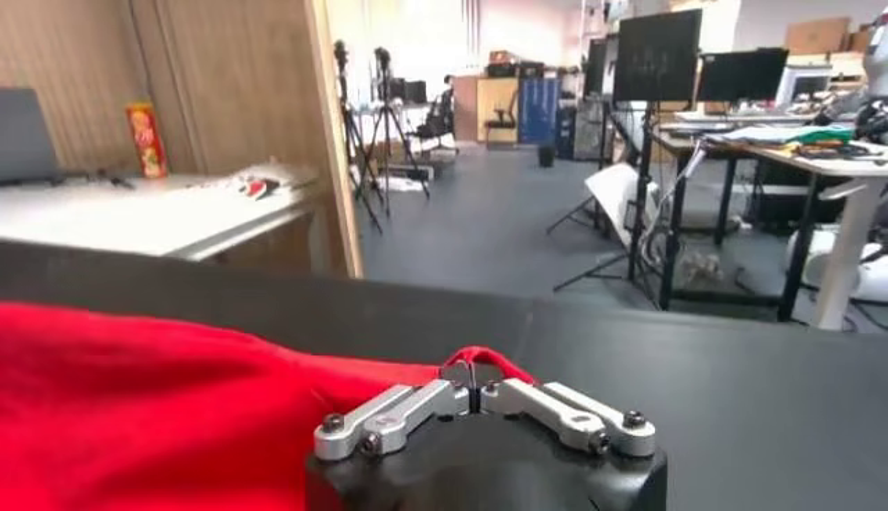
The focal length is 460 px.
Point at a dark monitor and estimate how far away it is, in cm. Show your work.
Location: (655, 71)
Edges: (617, 52), (695, 57)
Size in pixels = √((695 - 617)² + (57 - 52)²) = 78 px
Actual size ≈ 30.9 cm
Depth = focal length · actual size / size in pixels = 460 · 30.9 / 78 = 182.2 cm
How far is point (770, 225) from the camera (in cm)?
324.3
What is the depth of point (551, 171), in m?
5.447
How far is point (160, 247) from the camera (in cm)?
76.7
